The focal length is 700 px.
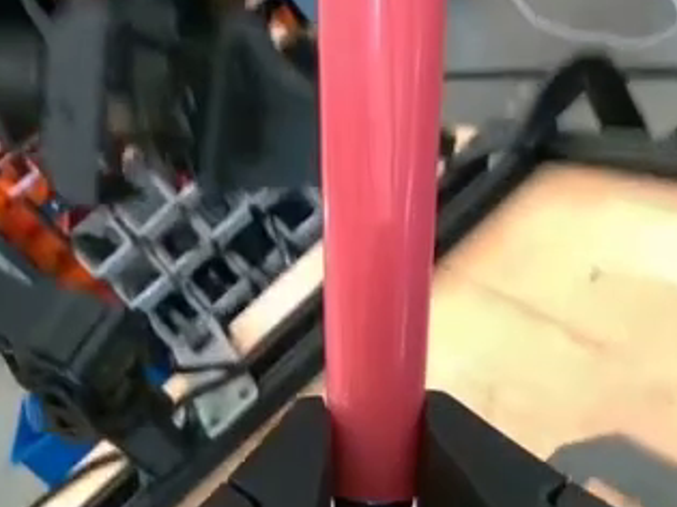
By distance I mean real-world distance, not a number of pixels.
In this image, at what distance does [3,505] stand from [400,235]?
3.121m

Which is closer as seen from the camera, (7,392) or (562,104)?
(562,104)

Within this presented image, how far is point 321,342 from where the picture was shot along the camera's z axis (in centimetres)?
51.8

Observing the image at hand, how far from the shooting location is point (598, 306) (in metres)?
0.397

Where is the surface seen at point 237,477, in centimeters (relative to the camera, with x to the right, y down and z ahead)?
(-1.1, 2.4, 7.4)

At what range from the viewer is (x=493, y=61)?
3.170 m

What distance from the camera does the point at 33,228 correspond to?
231.1 centimetres

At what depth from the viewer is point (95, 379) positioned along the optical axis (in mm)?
448

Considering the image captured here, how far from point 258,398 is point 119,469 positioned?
0.139m

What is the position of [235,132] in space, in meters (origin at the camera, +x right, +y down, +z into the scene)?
(-0.036, -0.042, 0.243)

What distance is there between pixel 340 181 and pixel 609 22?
297.9 cm

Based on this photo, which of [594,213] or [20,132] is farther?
[594,213]

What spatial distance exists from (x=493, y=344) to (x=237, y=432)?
20.0cm

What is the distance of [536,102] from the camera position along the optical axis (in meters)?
0.544

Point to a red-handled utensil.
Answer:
(377, 192)

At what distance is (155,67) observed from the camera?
0.712 ft

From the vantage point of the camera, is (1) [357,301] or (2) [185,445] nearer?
(1) [357,301]

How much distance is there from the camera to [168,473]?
494mm
